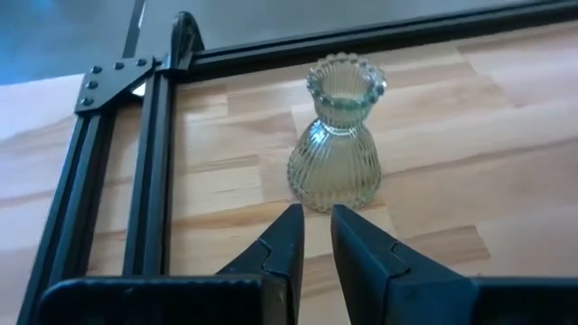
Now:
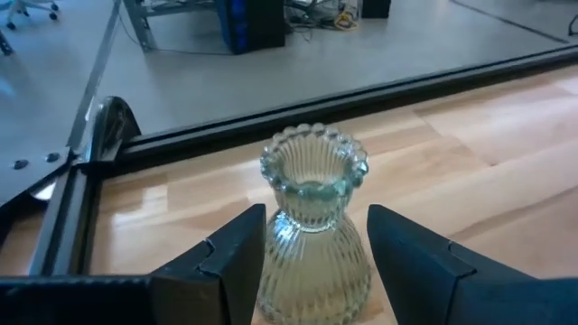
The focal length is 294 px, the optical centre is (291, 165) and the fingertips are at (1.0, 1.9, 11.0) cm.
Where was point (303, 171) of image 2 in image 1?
[338, 90]
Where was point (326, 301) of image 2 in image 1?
[341, 191]
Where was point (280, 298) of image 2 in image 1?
[308, 182]
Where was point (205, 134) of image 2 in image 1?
[260, 53]
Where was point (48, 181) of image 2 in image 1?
[140, 82]
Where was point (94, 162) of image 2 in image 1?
[173, 70]
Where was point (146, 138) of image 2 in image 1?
[211, 52]
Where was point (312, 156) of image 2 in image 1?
[345, 78]
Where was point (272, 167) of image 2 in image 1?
[314, 83]
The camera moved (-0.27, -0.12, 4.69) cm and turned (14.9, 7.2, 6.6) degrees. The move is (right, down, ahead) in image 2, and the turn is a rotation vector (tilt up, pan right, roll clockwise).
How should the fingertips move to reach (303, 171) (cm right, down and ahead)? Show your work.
Match in image 1: (338, 90)
Lens distortion: small
Corrected for the turn = (338, 90) rotated by (-14.9, -7.2, -6.6) degrees = (295, 166)
Shift in x = 295 - 303 = -8 px, too small to triangulate
Depth by eye: about 11.1 cm
Right of the camera = (x - centre x) * depth / focal length = (303 - 291) * 11.1 / 294 = 0.5 cm
Down from the camera = (y - centre y) * depth / focal length = (171 - 165) * 11.1 / 294 = 0.2 cm
From the fingertips = (right, down, depth) - fingertips = (0.5, 0.2, 11.1) - (1.0, 1.9, 11.0) = (-0.5, -1.7, 0.1) cm
Would closing now pinch that exact spot? maybe
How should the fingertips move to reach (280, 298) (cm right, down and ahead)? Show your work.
Match in image 1: (308, 182)
Lens distortion: small
Corrected for the turn = (308, 182) rotated by (-14.9, -7.2, -6.6) degrees = (277, 262)
Shift in y = 262 - 298 = -36 px
Pixels from centre = 262 - 165 = 97 px
Depth = (focal length * move down - pixels from centre * move ahead) / shift = (294 * (-0.12) - 97 * 4.69) / (-36) = (-35.28 - 454.93) / (-36) = -490.21 / (-36) = 13.6 cm
Right of the camera = (x - centre x) * depth / focal length = (280 - 291) * 13.6 / 294 = -0.5 cm
Down from the camera = (y - centre y) * depth / focal length = (298 - 165) * 13.6 / 294 = 6.2 cm
From the fingertips = (right, down, depth) - fingertips = (-0.5, 6.2, 13.6) - (1.0, 1.9, 11.0) = (-1.5, 4.3, 2.6) cm
Would closing now pinch that exact spot? no
